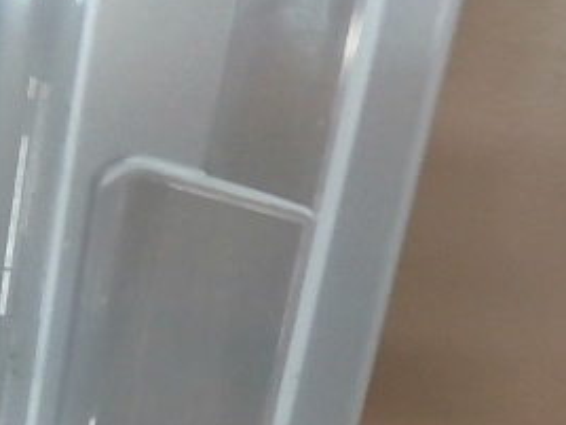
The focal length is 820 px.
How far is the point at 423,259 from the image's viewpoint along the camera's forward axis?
30.9 centimetres

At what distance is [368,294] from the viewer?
0.148 meters

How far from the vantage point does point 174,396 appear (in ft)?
0.735

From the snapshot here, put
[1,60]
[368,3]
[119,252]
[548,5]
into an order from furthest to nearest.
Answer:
[548,5] → [1,60] → [119,252] → [368,3]

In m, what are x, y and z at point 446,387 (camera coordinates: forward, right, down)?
(0.313, 0.064, 0.069)

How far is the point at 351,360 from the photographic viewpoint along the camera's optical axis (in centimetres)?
14.8

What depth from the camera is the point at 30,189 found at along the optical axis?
24.3 centimetres

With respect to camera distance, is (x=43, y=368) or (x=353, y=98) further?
(x=43, y=368)

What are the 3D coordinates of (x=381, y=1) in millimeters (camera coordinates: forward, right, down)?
(139, 17, -35)

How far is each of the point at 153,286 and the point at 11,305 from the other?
0.051 m

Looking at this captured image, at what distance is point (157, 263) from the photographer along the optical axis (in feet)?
0.720

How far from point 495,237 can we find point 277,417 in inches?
6.81

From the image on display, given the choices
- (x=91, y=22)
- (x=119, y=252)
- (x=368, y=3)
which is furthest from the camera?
(x=119, y=252)

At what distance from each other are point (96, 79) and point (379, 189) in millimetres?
83

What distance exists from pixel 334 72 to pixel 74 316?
9.3 cm

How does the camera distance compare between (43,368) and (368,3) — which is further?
(43,368)

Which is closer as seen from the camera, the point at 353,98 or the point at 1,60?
the point at 353,98

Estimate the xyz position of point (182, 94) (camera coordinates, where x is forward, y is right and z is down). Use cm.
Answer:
(20.6, -2.3, -2.8)

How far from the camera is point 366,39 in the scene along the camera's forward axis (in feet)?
0.459

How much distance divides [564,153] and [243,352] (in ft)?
0.472

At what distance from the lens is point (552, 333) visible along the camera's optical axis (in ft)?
0.979

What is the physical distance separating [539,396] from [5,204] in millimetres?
199

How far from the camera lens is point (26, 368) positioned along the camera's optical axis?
0.776 ft
